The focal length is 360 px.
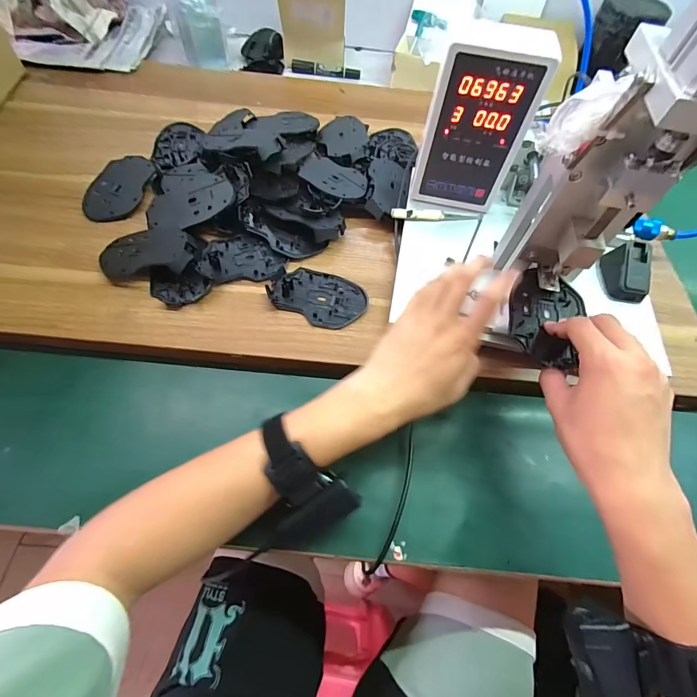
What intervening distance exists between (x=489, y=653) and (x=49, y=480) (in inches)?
19.87

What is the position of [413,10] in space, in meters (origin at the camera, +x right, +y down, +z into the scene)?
(0.126, -0.666, 0.716)

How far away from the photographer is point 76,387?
386 mm

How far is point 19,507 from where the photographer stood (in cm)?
33.3

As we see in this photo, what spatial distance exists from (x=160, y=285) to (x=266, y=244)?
134mm

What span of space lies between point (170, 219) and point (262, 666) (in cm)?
56.5

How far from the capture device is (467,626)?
1.462ft

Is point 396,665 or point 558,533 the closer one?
point 558,533

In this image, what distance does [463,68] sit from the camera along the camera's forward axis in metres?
0.363

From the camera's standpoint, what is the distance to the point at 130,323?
402mm

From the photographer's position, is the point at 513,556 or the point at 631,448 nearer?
the point at 631,448

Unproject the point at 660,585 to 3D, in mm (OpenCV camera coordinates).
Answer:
(198, 150, 235)

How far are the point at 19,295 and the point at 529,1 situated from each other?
98.9cm

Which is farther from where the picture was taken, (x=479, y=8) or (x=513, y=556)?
(x=479, y=8)

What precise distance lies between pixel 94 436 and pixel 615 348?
47.1cm

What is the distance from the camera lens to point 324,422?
292 mm

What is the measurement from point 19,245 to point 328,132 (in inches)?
18.86

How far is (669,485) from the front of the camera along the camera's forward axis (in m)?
0.251

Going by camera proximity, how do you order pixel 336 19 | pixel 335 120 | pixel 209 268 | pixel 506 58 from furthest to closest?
1. pixel 336 19
2. pixel 335 120
3. pixel 209 268
4. pixel 506 58

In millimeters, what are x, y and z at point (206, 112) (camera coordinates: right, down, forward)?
(-241, -399, 609)

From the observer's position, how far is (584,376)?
0.921ft

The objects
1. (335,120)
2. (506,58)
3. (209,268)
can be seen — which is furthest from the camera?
(335,120)

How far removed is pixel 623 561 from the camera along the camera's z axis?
25.7 centimetres
